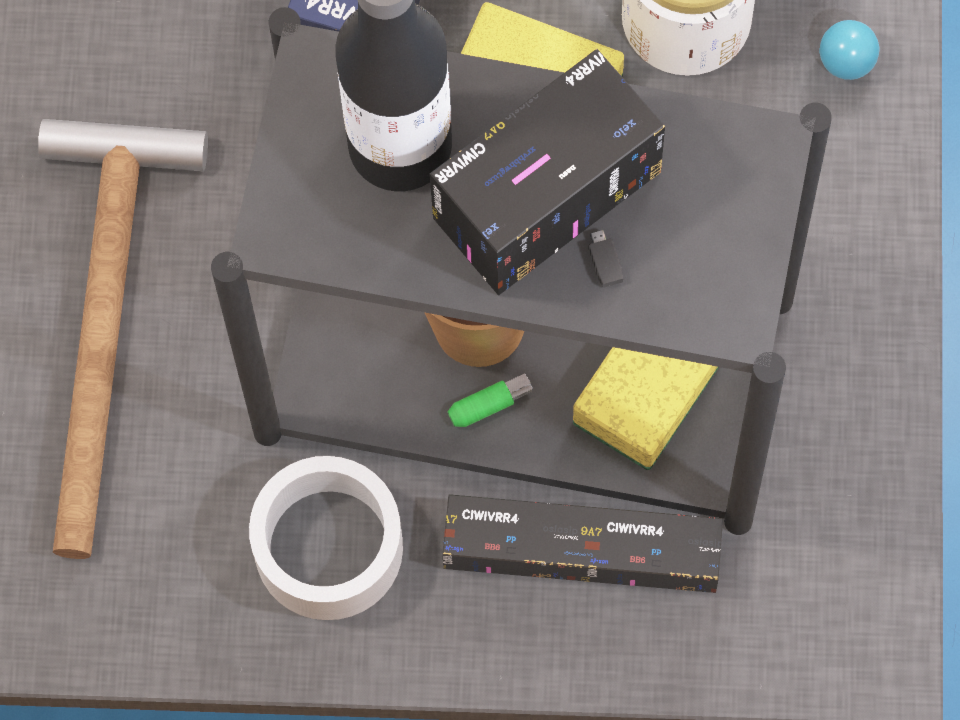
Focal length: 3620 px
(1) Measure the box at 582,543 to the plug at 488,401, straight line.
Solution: roughly 0.11 meters
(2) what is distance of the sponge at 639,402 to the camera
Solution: roughly 2.32 meters
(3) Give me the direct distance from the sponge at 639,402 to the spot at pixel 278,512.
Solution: roughly 0.24 meters
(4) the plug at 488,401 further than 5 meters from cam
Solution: no
